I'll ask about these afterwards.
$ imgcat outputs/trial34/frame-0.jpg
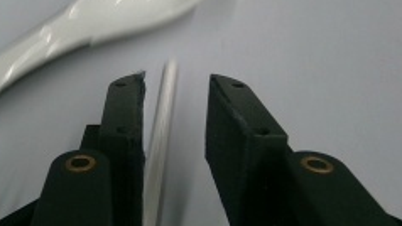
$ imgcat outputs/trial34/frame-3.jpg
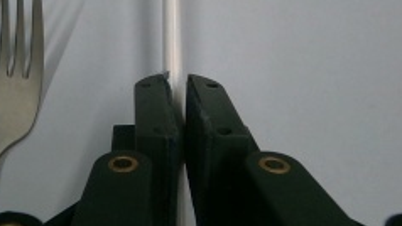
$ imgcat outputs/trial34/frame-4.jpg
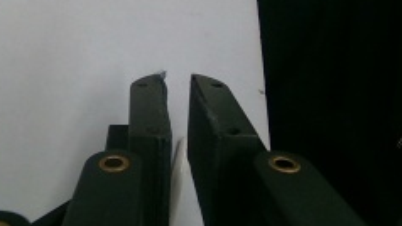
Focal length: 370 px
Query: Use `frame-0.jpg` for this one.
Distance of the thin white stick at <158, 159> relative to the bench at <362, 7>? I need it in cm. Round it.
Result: Straight line: 11 centimetres.
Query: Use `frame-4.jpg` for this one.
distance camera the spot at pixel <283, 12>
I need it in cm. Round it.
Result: 26 centimetres or so.
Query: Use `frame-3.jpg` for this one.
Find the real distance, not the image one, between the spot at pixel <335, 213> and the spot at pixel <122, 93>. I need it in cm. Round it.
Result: My estimate is 9 centimetres.
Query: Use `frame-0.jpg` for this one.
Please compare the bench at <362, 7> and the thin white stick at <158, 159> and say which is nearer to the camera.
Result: The thin white stick is closer to the camera.
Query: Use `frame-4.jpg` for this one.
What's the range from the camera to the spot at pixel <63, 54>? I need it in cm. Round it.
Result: Around 13 centimetres.
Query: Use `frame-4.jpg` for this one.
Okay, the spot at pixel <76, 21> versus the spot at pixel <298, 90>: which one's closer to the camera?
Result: Closer: the spot at pixel <76, 21>
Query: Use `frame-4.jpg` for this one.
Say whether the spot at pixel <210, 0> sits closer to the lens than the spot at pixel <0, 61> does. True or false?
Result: false
